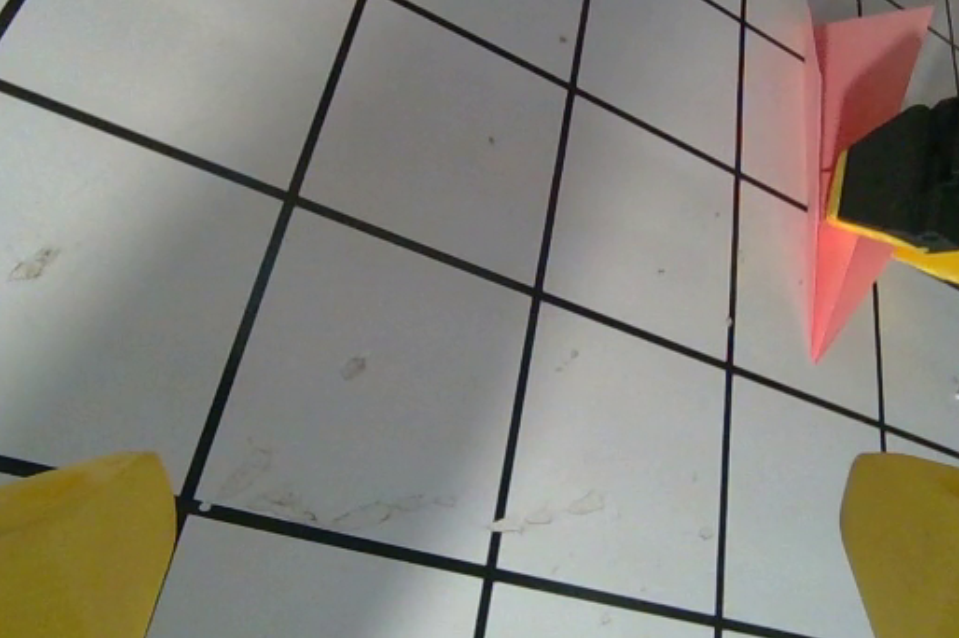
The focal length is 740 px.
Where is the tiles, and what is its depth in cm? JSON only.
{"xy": [463, 517], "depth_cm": 24.3}
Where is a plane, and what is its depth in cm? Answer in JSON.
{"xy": [862, 77], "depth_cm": 39.0}
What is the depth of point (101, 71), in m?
0.235
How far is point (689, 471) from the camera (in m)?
0.293
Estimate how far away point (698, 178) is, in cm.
35.2
